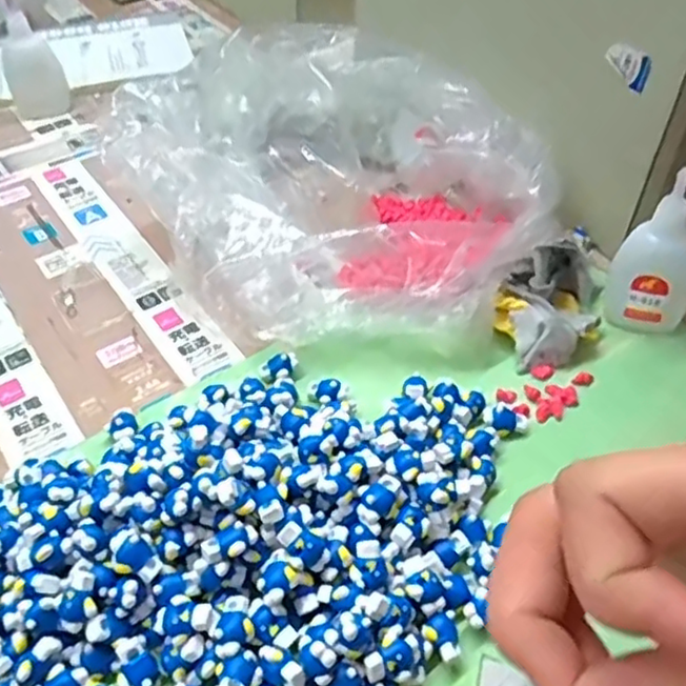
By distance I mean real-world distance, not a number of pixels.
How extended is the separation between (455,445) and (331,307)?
106mm

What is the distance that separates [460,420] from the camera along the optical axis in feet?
1.163

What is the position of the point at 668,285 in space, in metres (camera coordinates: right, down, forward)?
(0.178, -0.031, 0.383)

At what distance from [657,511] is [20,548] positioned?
25.2 cm

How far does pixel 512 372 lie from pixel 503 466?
63 millimetres

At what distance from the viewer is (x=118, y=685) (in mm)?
268

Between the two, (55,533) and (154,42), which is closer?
(55,533)

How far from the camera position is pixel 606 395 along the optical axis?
14.85 inches

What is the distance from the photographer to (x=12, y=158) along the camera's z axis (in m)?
0.542

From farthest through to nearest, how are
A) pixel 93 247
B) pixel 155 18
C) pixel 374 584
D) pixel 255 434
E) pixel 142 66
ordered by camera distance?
pixel 155 18 > pixel 142 66 > pixel 93 247 > pixel 255 434 > pixel 374 584

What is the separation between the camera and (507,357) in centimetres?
39.7

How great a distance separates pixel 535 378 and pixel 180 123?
0.257 metres

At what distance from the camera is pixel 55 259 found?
459 millimetres

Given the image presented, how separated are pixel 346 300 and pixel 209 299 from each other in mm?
92

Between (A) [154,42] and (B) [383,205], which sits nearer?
(B) [383,205]

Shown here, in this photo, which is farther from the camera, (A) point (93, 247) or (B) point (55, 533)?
(A) point (93, 247)

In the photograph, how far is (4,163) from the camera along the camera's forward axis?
21.21 inches

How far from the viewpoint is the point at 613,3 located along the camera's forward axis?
46.5cm

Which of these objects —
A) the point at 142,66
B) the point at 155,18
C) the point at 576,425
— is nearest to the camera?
the point at 576,425

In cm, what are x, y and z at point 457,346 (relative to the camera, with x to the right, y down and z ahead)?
(6.3, 0.2, 38.9)

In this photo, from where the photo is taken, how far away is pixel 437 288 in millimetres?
380

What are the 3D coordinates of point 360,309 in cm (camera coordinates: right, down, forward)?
(1.0, -1.8, 38.5)

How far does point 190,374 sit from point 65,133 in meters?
0.293
